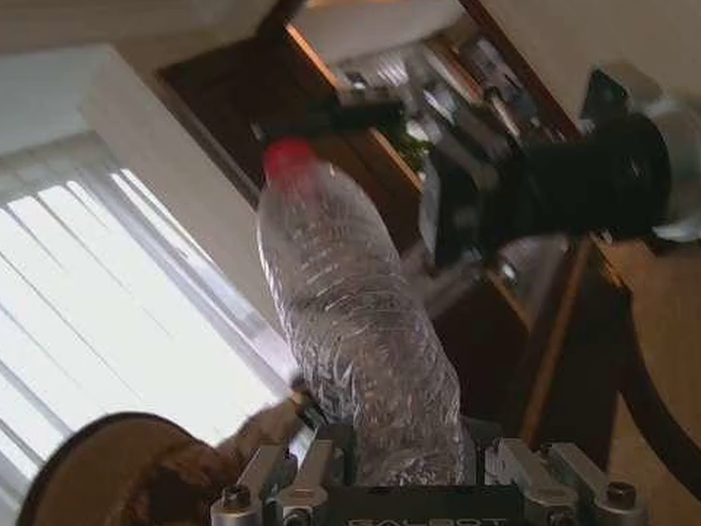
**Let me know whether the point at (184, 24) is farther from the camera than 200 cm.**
yes

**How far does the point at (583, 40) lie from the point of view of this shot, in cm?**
It's about 202.4 cm away.

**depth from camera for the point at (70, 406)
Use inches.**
Roughly 95.5 in from the viewpoint.

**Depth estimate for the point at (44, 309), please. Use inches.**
Its depth is about 101.8 in.

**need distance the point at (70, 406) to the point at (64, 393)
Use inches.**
Just about 2.5 in.

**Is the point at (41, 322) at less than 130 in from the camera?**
yes

